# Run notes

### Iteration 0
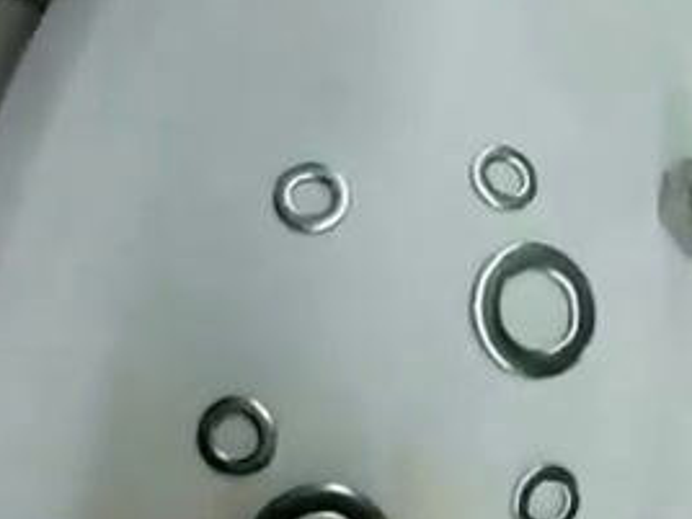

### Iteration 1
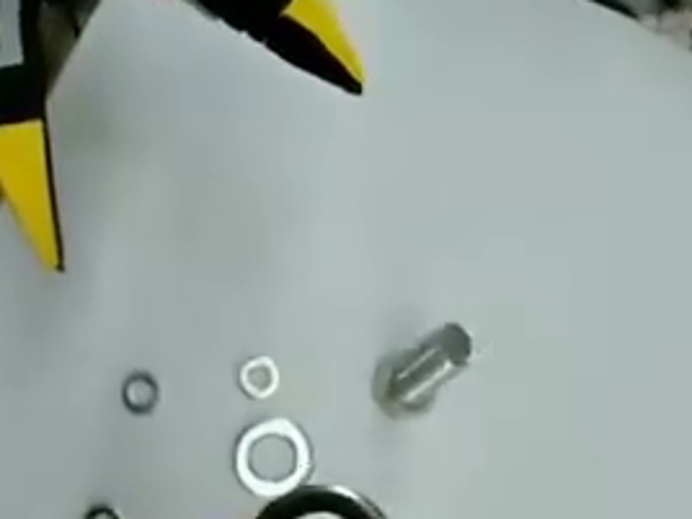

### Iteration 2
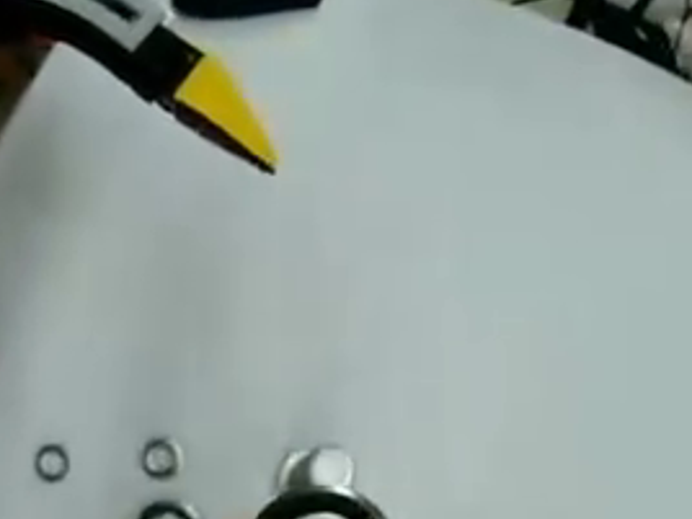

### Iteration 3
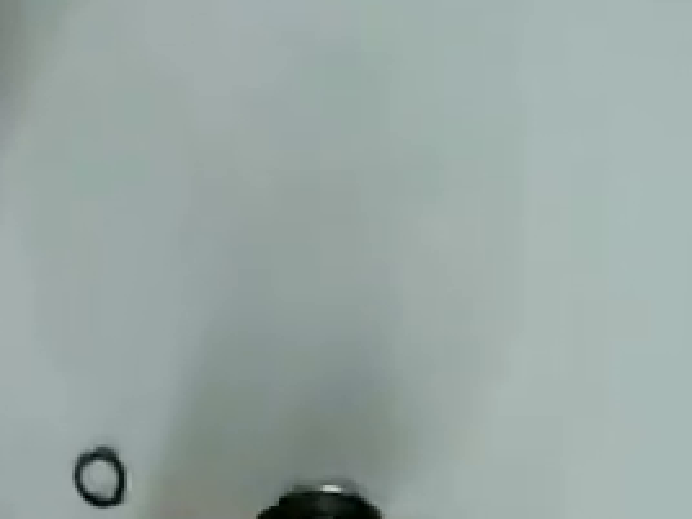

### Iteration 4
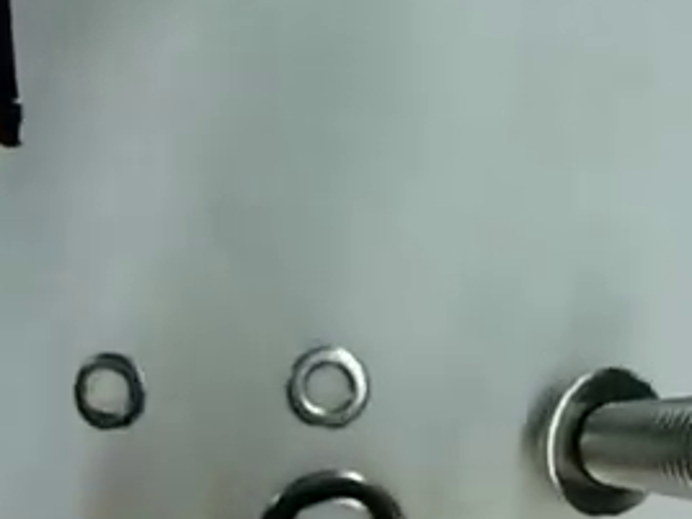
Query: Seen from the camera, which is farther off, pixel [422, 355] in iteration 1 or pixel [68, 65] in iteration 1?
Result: Pixel [68, 65] in iteration 1 lies farther out.
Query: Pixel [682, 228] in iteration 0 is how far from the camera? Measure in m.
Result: Around 0.142 meters.
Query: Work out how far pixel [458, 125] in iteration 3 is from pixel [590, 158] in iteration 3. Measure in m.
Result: Straight line: 0.047 meters.
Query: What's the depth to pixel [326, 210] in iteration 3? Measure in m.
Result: The camera is 0.165 meters from pixel [326, 210] in iteration 3.
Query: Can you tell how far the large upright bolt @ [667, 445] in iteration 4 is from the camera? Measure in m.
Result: That's 0.081 meters.
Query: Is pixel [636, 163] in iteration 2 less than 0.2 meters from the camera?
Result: no
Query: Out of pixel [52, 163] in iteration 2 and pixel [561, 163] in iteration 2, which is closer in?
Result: Going with pixel [52, 163] in iteration 2.
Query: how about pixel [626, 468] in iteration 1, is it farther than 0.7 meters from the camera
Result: no
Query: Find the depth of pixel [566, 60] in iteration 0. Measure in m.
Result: 0.163 meters from the camera.
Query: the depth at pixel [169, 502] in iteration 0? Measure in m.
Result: Looks like 0.118 meters.
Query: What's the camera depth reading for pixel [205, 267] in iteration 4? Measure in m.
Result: Somewhere near 0.133 meters.
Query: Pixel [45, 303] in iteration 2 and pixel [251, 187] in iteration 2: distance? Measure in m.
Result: Roughly 0.129 meters.
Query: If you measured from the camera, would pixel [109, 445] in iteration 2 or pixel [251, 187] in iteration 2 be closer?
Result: pixel [109, 445] in iteration 2
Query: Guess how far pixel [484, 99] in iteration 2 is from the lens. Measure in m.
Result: Somewhere near 0.367 meters.
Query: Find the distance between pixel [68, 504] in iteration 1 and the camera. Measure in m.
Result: About 0.202 meters.
